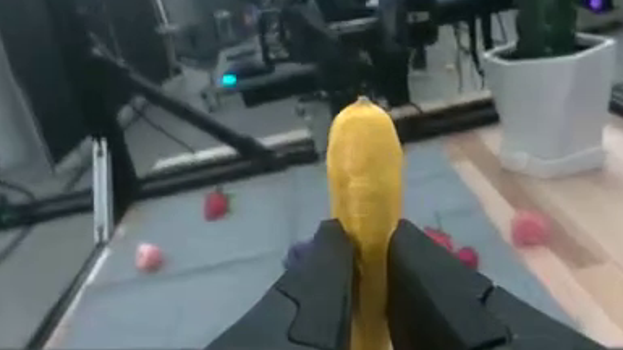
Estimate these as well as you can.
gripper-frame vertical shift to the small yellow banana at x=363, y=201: 1.2 centimetres up
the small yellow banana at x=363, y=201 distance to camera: 9.8 centimetres
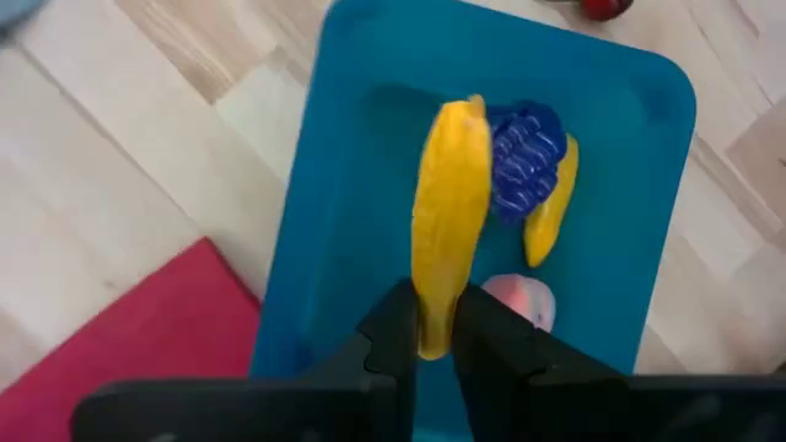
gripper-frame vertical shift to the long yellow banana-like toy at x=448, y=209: 3.2 centimetres up
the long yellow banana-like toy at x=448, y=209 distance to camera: 7.5 centimetres
